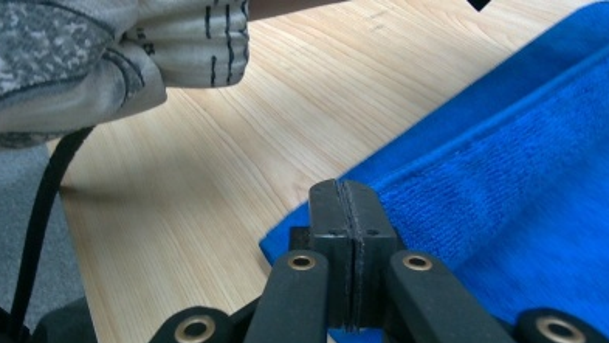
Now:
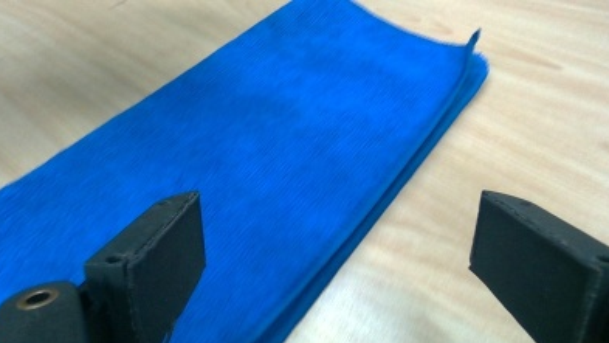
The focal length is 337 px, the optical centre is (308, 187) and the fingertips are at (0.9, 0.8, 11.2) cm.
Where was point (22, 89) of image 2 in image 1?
[318, 96]
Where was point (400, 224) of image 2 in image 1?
out of view
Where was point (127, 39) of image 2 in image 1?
[399, 60]
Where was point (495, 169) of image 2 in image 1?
out of view
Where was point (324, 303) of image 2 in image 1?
out of view
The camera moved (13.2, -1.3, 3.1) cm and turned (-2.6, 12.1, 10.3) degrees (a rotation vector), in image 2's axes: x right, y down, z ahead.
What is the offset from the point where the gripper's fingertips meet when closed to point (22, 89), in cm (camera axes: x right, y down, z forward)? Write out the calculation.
Match in image 1: (318, 96)
Lens distortion: small
Corrected for the turn = (318, 96) rotated by (2.6, -12.1, -10.3) degrees = (228, 83)
Shift in x = 228 - 22 = 206 px
Pixels from centre = 228 - 308 = -80 px
Depth = (focal length * move right - pixels from centre * move ahead) / shift = (337 * 13.2 - (-80) * 3.1) / 206 = (4448.4 - (-248)) / 206 = 4696.4 / 206 = 22.8 cm
Right of the camera ≈ -19.5 cm
Down from the camera ≈ -6.7 cm
From the fingertips = (right, down, depth) - fingertips = (-19.5, -6.7, 22.8) - (0.9, 0.8, 11.2) = (-20.4, -7.5, 11.6) cm
Would the fingertips close on that exact spot? no
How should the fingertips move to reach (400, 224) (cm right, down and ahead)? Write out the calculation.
Match in image 1: out of view, so can't triangulate
Estimated depth ≈ 15.3 cm
Right of the camera = (x - centre x) * depth / focal length = (400 - 308) * 15.3 / 337 = 4.2 cm
Down from the camera = (y - centre y) * depth / focal length = (224 - 187) * 15.3 / 337 = 1.7 cm
From the fingertips = (right, down, depth) - fingertips = (4.2, 1.7, 15.3) - (0.9, 0.8, 11.2) = (3.3, 0.9, 4.1) cm
Would the fingertips close on that exact spot? no
